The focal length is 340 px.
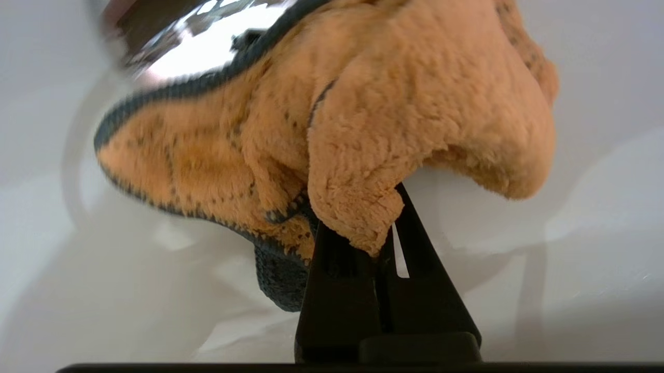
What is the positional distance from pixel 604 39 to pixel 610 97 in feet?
0.067

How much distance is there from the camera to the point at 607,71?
0.117 metres

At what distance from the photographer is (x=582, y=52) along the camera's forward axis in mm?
115

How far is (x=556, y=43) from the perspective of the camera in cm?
11.5

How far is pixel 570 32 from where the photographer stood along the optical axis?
114 millimetres

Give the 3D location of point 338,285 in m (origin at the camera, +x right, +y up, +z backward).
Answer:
(0.001, -0.023, -0.082)

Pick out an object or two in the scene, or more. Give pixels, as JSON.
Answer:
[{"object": "chrome drain plug", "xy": [192, 31]}, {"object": "fluffy orange towel", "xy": [363, 103]}]

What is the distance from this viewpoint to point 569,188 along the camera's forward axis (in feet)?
0.426

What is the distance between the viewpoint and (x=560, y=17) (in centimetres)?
11.2

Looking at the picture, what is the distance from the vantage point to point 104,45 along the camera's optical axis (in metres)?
0.119

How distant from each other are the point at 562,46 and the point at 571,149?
0.038 metres

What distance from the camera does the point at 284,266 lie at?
12.6cm

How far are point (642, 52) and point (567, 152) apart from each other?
0.128ft

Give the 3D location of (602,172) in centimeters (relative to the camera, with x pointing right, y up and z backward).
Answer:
(10.3, 0.7, -12.8)
